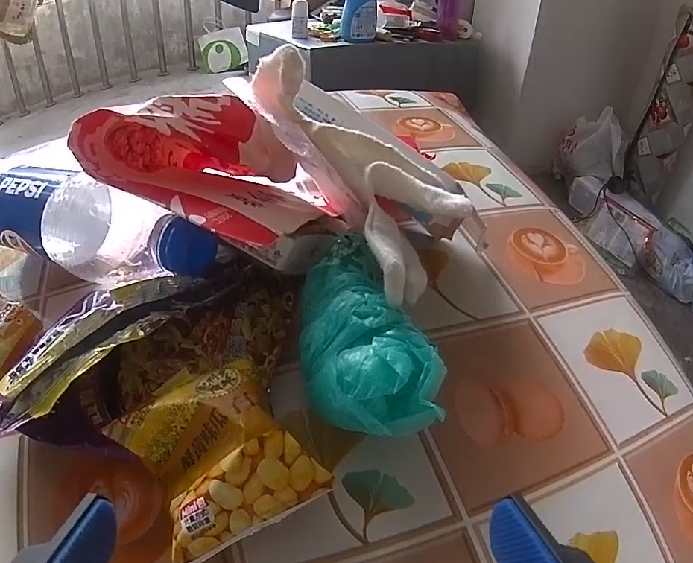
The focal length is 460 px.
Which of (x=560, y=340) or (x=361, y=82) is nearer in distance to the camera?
(x=560, y=340)

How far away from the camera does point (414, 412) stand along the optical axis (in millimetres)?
164

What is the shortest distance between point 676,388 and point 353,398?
0.226 metres

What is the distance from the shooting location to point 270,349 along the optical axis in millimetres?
228

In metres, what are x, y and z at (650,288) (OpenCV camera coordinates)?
(0.867, -0.027, 1.098)

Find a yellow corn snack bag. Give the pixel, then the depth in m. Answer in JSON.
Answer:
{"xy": [235, 485], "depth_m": 0.147}

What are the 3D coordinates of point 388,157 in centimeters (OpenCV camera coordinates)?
(2.2, -6.4, 23.0)

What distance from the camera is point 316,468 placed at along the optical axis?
16.2 cm

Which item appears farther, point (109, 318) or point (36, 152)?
point (36, 152)

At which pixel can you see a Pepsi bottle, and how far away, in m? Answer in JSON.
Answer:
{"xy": [52, 217], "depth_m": 0.225}

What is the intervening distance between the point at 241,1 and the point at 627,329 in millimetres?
1812

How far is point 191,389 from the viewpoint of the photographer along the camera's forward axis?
173mm

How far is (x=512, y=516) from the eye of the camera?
0.091 metres

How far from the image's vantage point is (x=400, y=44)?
3.461 feet

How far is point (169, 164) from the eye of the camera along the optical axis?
0.201 metres

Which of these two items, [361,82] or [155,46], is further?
[155,46]

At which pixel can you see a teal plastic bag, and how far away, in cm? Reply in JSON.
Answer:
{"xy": [361, 359], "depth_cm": 17.0}

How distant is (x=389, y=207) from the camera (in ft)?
0.761

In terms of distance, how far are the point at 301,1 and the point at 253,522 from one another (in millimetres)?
1137

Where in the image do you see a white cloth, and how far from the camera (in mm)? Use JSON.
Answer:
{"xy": [372, 173], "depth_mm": 224}

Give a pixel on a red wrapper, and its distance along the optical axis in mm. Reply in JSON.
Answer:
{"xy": [194, 158], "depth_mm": 208}

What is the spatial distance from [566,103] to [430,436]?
144.7 centimetres
